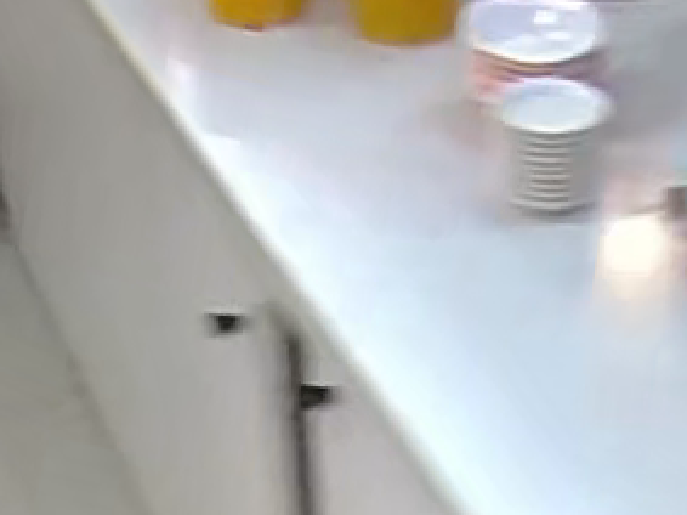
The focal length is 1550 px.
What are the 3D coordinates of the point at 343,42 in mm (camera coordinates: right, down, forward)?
(0, -184, 1347)

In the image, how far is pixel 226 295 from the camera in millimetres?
1121

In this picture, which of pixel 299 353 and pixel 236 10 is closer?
pixel 299 353

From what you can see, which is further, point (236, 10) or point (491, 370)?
point (236, 10)

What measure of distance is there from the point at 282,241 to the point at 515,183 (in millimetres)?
158

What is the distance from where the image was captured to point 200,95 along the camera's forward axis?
4.074 ft

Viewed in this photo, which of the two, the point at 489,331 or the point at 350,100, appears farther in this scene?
the point at 350,100

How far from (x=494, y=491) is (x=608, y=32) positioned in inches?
15.58

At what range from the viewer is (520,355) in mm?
991

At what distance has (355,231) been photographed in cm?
101.8

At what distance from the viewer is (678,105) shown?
1205mm

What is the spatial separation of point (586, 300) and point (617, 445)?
9.6 cm

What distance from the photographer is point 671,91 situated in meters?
1.21

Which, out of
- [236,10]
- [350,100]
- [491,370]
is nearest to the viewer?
[491,370]

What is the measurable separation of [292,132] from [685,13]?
329mm

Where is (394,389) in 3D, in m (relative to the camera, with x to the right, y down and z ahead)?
(0.033, 0.085, 0.997)

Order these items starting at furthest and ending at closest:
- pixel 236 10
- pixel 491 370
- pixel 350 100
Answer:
pixel 236 10
pixel 350 100
pixel 491 370

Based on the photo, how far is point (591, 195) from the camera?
1030mm

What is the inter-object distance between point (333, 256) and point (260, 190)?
10.0 cm

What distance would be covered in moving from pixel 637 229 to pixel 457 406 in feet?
0.55

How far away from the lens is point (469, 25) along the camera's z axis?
45.13 inches

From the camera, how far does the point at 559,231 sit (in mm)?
1021

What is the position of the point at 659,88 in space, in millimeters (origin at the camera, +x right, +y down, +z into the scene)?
(245, -131, 1208)
